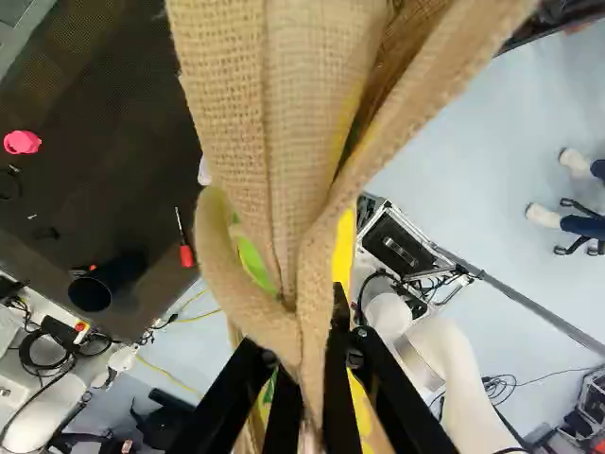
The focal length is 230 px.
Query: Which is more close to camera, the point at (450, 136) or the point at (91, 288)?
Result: the point at (91, 288)
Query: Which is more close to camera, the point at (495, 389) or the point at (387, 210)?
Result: the point at (387, 210)
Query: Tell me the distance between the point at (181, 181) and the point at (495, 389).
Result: about 301.9 cm
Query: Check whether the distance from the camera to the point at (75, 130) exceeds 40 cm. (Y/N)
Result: Y
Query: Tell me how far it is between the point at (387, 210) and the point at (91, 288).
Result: about 82.7 cm
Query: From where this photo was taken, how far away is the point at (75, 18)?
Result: about 44.1 cm
